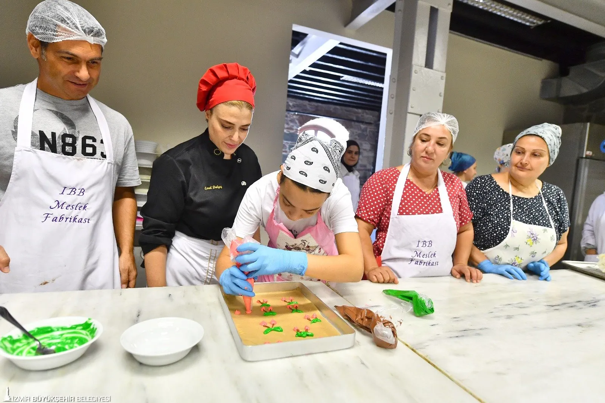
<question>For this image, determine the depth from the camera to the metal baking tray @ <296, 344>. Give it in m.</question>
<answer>0.950</answer>
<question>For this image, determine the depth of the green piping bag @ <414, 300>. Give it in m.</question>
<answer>1.245</answer>
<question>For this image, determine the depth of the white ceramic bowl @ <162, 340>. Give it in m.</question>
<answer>0.951</answer>
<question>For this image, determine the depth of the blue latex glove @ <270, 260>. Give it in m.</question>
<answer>1.187</answer>
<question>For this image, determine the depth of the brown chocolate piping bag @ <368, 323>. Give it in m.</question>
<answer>1.081</answer>
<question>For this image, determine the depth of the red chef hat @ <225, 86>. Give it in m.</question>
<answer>1.514</answer>
